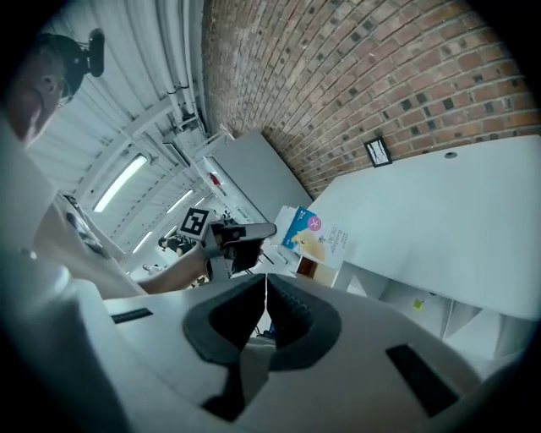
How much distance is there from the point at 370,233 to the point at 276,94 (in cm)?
101.3

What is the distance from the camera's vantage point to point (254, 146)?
1066 mm

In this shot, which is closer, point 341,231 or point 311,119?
point 341,231

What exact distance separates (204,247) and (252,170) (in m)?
0.95

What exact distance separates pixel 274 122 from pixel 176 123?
1.78m

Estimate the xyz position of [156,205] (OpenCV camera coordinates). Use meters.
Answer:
(-3.891, -0.233, 3.624)

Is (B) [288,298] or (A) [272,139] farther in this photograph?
(A) [272,139]

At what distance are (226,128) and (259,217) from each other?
1.34m

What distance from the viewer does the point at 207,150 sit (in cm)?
151.9

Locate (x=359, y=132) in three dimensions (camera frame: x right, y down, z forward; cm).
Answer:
(49.7, -43.8, 54.2)

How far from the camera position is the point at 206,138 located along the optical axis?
2275mm

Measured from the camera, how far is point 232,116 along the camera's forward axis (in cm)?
127.0

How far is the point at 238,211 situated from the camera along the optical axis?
5.161 ft

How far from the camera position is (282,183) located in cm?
115.2

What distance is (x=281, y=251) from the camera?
1543 millimetres

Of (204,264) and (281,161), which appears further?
(281,161)

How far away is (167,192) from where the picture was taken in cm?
365.2

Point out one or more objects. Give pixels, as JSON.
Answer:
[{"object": "table", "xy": [456, 211]}]
